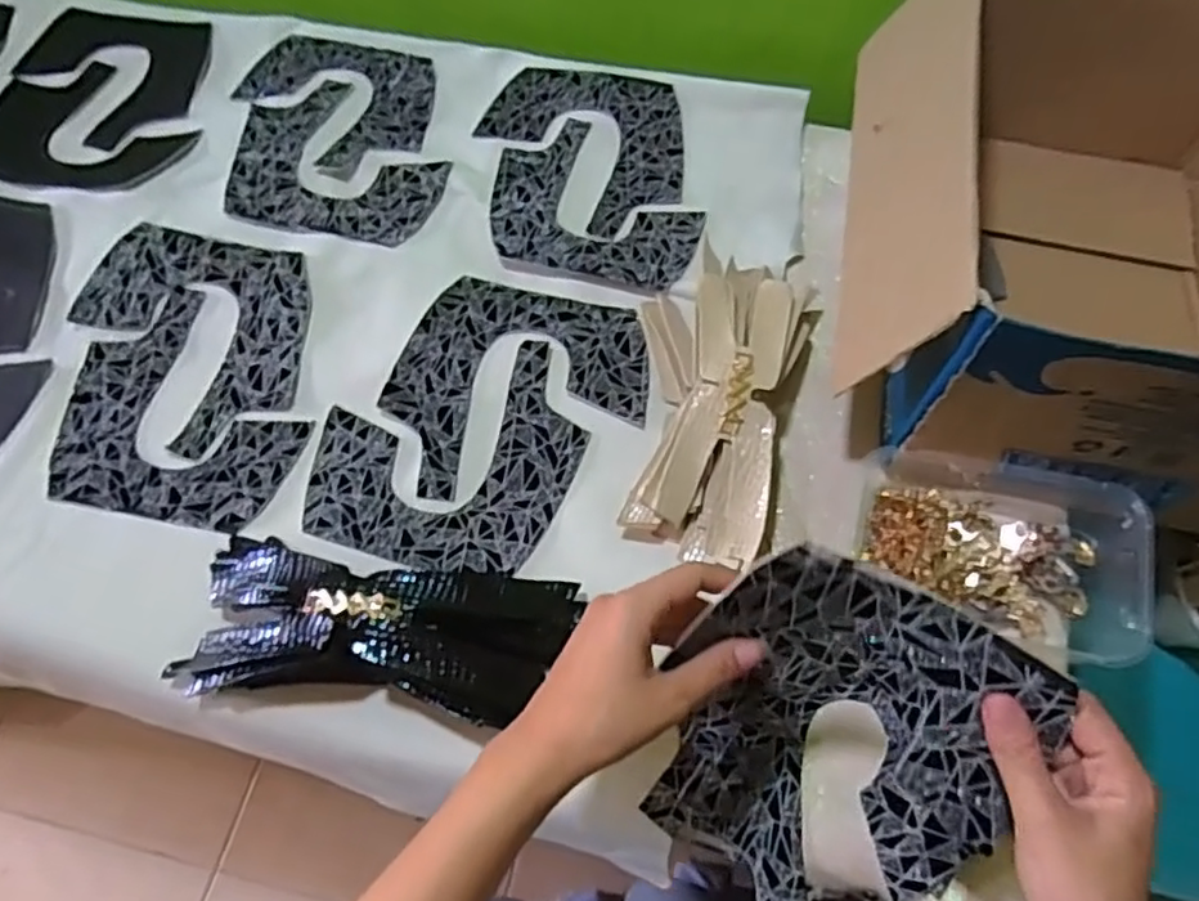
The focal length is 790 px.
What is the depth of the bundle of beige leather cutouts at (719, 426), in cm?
56.8
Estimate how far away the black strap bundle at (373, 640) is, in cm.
49.6
